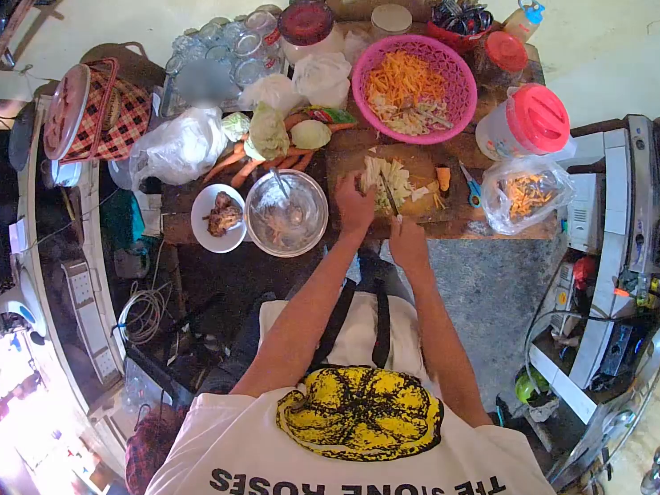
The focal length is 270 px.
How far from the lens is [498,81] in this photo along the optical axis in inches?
17.41

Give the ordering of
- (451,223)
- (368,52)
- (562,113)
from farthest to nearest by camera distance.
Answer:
1. (451,223)
2. (368,52)
3. (562,113)

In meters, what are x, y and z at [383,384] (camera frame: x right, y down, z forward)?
(0.063, 0.169, 0.301)

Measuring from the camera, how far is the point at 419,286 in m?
0.453

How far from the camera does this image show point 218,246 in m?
0.619

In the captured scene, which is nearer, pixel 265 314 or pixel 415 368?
pixel 415 368

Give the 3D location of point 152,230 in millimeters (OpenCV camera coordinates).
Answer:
(-946, -87, 1231)

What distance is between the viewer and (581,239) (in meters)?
1.047

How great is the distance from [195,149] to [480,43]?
0.662 meters

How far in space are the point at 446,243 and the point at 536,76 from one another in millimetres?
928

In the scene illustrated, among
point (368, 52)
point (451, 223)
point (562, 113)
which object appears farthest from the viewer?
point (451, 223)

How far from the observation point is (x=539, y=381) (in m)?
1.163

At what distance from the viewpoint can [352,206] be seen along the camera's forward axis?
530 millimetres

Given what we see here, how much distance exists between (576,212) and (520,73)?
1175mm

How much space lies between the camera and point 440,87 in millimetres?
524

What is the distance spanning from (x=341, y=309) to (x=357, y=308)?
1.12 inches

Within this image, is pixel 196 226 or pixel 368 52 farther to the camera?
pixel 196 226

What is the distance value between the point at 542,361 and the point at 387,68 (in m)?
1.729

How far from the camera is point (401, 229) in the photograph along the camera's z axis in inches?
19.89

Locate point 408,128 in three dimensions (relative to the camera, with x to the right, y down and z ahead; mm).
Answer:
(167, -260, 540)

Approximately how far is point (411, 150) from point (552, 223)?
1.389ft

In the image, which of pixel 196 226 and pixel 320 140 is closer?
pixel 320 140

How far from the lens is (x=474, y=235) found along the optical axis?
578 mm
